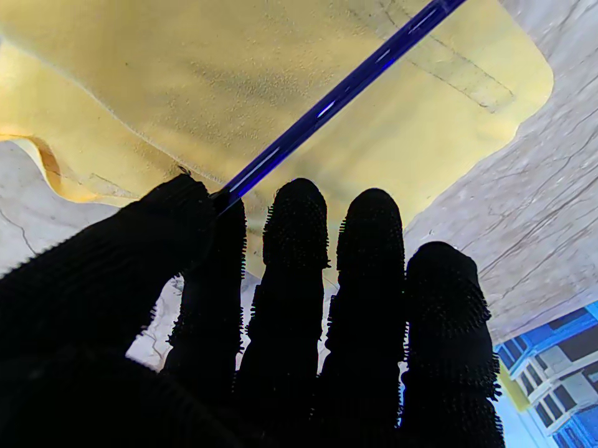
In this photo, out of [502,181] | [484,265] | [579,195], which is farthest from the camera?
[484,265]

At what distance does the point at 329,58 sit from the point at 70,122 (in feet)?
0.275

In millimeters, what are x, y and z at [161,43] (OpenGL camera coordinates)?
(-38, 50, -94)

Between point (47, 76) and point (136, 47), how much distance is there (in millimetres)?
27

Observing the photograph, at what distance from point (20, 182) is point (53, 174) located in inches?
0.58

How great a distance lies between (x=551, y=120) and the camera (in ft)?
0.495

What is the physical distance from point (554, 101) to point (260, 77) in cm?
11.8

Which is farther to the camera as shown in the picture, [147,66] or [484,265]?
[484,265]

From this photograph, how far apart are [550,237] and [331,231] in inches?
6.00

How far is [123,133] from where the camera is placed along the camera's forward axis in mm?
109

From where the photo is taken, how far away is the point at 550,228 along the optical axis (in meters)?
0.218

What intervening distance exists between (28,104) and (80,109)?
14 mm

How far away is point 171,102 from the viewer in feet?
0.347

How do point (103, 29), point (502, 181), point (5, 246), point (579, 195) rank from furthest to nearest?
point (579, 195) > point (502, 181) > point (5, 246) > point (103, 29)

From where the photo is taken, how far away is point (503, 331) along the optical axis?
1.151 ft

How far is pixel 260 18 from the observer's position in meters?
0.096

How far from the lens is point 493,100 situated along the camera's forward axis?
134 millimetres

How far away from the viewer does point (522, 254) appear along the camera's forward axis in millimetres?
235

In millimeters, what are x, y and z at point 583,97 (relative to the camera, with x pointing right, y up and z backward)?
(112, 50, -145)

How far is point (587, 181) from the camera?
18.9 cm

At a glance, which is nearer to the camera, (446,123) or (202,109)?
(202,109)

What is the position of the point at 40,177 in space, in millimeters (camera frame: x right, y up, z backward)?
(-91, 16, -113)
